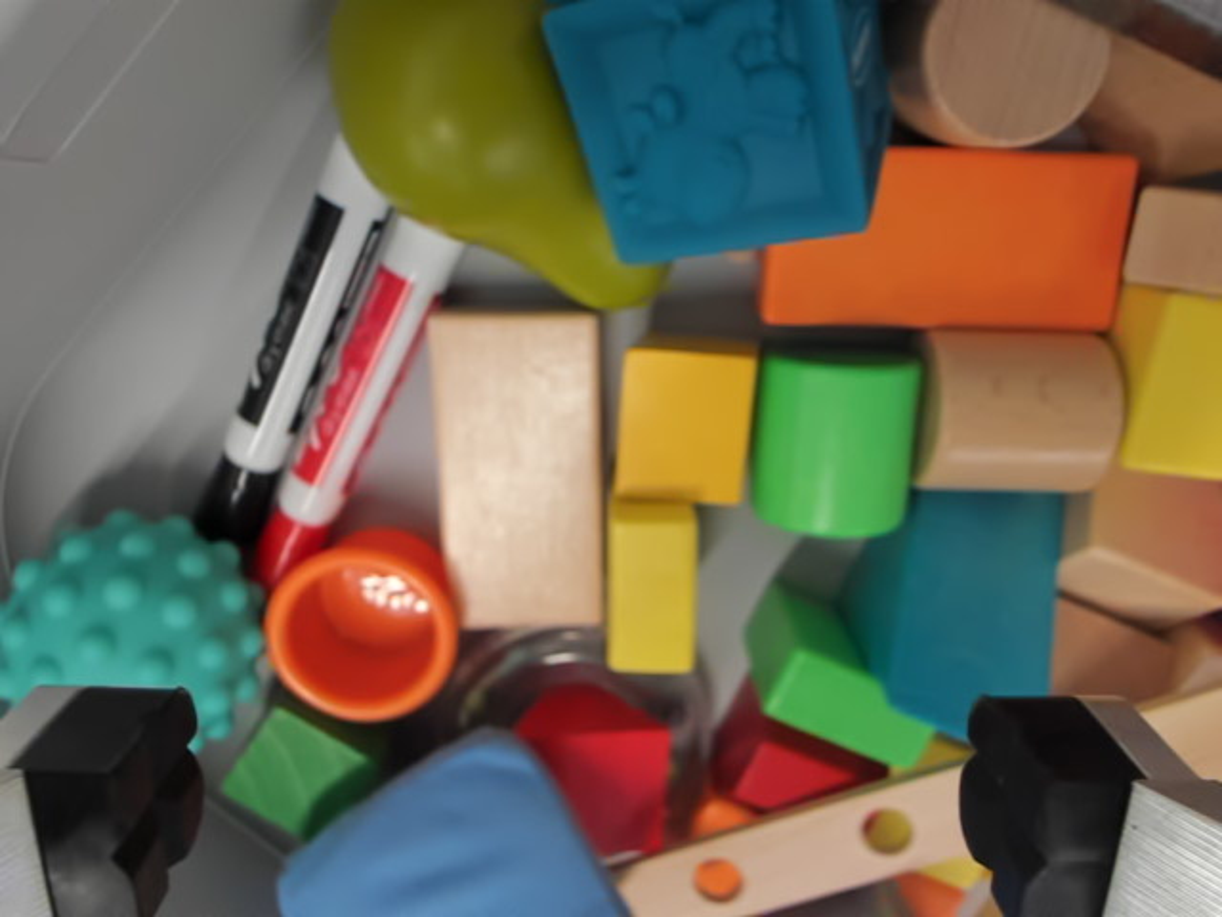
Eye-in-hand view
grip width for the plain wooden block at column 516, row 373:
4.4 cm.
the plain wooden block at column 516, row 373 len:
8.8 cm.
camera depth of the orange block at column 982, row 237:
24.7 cm.
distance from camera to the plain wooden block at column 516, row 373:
25.7 cm.
